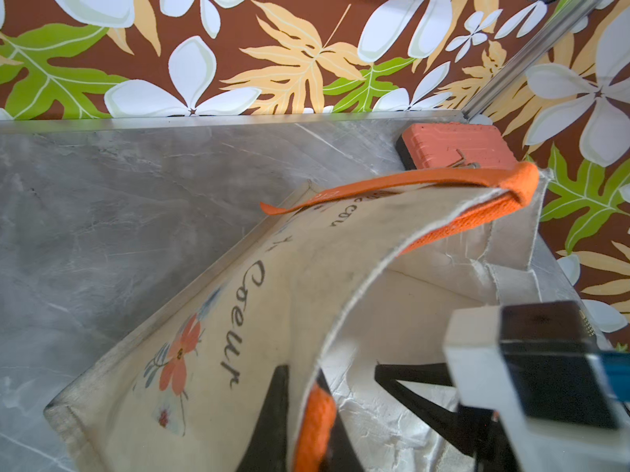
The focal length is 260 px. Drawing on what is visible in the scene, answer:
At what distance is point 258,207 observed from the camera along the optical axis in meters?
0.386

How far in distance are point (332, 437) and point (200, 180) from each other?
0.366 metres

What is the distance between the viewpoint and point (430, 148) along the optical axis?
0.505 m

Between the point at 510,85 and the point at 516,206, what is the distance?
0.781m

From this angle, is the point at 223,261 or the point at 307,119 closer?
the point at 223,261

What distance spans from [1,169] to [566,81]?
990 millimetres

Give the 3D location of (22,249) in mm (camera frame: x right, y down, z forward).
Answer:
(-311, 13, 258)

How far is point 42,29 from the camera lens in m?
0.259

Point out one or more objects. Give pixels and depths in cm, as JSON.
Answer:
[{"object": "orange handle", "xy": [314, 425], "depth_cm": 6.8}]

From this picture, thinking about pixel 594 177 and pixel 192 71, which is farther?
pixel 594 177

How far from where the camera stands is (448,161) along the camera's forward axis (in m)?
0.509

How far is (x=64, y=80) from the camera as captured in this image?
1.007 feet

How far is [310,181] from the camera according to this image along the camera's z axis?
0.441 meters

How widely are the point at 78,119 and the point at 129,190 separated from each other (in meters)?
0.147

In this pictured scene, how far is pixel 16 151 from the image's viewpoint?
0.288 metres

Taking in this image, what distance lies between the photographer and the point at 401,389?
0.217m

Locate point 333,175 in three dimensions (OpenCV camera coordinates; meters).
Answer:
(0.030, -0.100, 0.468)

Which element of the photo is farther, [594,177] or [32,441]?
[594,177]
